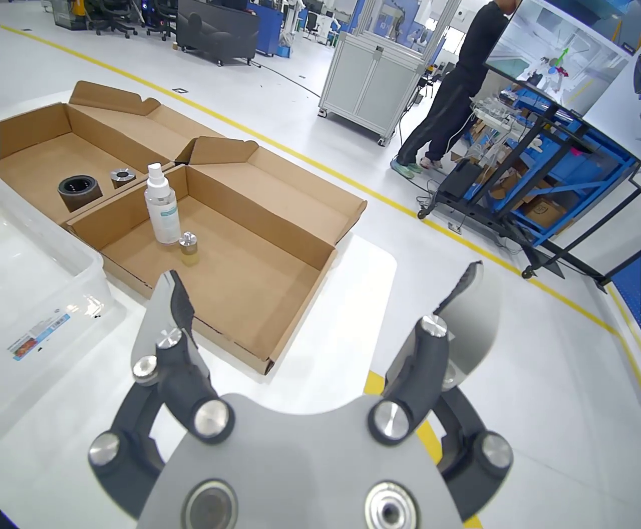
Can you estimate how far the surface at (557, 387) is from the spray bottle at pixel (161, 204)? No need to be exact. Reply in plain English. The 3D distance between the spray bottle at pixel (161, 204) and the surface at (557, 387) comes to 1.9 metres.
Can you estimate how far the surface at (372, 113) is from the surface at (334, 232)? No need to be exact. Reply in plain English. The 3D distance between the surface at (334, 232) and the surface at (372, 113) comes to 2.5 metres.
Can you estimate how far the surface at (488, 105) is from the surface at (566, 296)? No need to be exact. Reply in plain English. The 3D distance between the surface at (566, 296) and the surface at (488, 105) comes to 1.7 metres.
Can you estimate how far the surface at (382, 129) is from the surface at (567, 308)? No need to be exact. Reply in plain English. The 3D distance between the surface at (567, 308) and the surface at (382, 129) comes to 2.3 metres.
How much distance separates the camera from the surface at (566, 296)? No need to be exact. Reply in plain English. From the viewpoint of this photo, the surface at (566, 296) is 1.8 metres away.
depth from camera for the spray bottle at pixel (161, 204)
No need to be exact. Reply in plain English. The image puts the spray bottle at pixel (161, 204) at a depth of 0.3 metres.
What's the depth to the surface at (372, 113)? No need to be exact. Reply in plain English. The surface at (372, 113) has a depth from the camera of 2.4 metres.
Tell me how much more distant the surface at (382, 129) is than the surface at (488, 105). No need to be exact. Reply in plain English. Along the viewing axis, the surface at (382, 129) lies beyond the surface at (488, 105) by 0.5 metres.
